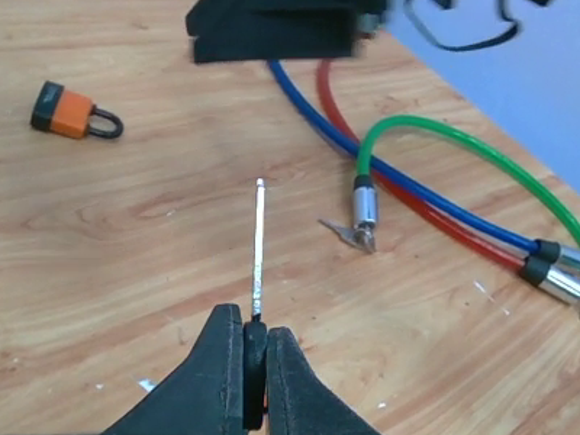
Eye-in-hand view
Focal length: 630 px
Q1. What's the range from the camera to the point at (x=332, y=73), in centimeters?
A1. Roughly 77.8 cm.

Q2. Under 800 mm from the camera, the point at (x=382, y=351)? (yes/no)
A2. yes

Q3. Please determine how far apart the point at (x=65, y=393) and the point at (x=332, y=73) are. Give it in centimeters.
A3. 53.8 cm

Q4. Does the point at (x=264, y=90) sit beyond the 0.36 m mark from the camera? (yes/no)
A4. yes

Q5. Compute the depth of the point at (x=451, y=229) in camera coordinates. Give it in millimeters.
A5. Maybe 620 mm.

